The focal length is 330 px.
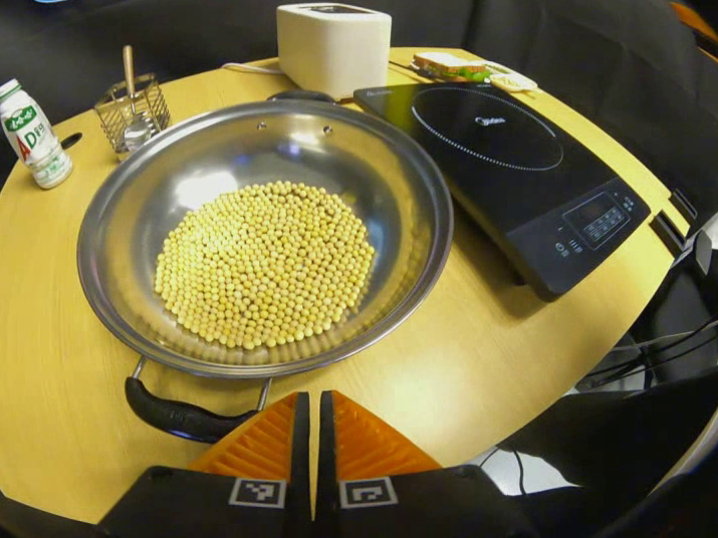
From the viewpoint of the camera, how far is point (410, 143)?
0.791 ft

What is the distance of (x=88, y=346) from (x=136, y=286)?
8.3cm

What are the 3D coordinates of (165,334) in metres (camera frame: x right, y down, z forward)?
(-0.127, 0.052, 0.185)

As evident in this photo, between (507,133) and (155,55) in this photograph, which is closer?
(507,133)

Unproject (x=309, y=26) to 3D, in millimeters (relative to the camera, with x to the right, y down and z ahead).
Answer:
(-53, -365, 313)

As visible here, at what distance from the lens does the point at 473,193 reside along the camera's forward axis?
0.252 metres

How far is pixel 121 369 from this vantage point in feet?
0.613

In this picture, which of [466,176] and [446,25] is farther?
[446,25]

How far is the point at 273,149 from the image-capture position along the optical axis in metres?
0.285

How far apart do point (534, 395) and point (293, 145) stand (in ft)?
1.064

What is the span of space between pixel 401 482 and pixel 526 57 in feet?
3.855

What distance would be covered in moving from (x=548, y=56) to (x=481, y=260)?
92.4 centimetres

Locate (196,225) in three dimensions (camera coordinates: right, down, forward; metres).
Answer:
(-0.140, -0.042, 0.254)

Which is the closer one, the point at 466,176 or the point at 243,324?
the point at 243,324

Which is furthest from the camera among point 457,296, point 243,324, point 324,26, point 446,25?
point 446,25

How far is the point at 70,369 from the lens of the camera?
174 millimetres

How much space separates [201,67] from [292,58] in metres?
0.354

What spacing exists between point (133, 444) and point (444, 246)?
261 millimetres

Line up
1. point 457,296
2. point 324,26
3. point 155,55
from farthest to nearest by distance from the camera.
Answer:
point 155,55, point 324,26, point 457,296

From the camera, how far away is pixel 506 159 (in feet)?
0.920

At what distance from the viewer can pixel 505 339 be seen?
0.230 metres

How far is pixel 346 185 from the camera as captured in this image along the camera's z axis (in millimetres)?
281

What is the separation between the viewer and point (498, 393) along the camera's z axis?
0.672 ft
